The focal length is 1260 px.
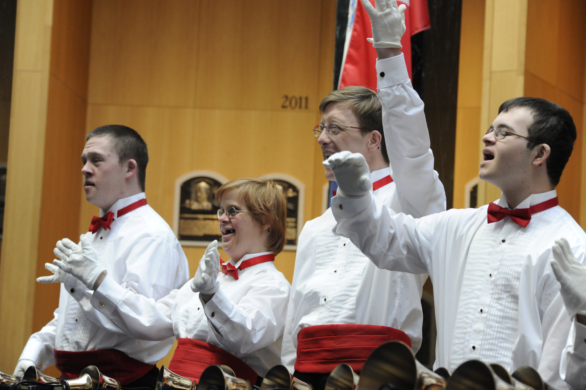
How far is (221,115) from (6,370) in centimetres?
381

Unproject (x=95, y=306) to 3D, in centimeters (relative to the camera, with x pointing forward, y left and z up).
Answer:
(544, 85, -48)

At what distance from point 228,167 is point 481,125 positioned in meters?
4.70

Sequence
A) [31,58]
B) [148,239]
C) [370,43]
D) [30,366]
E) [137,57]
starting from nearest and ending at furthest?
[30,366] < [148,239] < [370,43] < [31,58] < [137,57]

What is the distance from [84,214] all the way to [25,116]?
2.25 meters

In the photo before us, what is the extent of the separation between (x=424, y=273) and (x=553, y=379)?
148 cm

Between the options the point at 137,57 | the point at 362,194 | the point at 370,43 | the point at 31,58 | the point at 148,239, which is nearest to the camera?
the point at 362,194

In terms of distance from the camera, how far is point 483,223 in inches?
159

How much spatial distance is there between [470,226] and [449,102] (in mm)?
4149

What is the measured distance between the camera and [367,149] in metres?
4.96

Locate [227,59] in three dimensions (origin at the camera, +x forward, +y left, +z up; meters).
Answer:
(12.02, 0.63, 1.29)

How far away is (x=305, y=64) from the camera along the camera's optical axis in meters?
12.0

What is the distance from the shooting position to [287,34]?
39.3 ft

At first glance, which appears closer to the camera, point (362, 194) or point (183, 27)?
point (362, 194)

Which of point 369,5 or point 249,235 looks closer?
point 369,5

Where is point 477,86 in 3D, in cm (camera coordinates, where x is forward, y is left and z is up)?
(1097, -160, 95)

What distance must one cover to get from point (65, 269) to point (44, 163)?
14.0ft

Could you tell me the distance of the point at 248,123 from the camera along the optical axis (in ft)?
39.0

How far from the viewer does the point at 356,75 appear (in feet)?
25.0

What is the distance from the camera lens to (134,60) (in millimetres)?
11961

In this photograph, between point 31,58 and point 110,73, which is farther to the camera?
point 110,73

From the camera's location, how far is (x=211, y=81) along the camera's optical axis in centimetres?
1201

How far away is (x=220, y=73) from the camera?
39.4 ft
